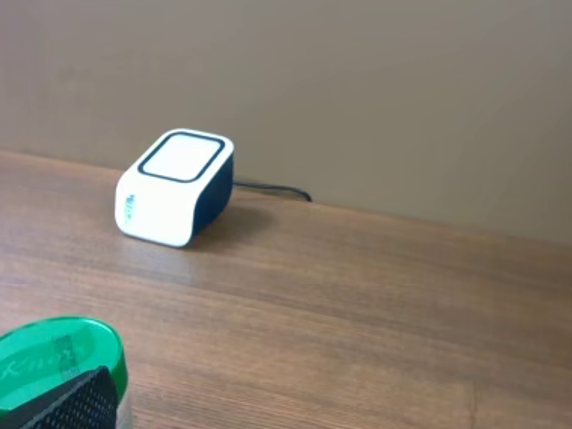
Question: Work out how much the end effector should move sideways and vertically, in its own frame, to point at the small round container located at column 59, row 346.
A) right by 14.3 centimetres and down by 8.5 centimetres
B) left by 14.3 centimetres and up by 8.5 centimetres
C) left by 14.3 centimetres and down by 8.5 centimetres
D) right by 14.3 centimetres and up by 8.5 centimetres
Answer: C

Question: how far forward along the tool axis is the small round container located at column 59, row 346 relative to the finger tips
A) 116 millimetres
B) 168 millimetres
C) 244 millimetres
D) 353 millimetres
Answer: A

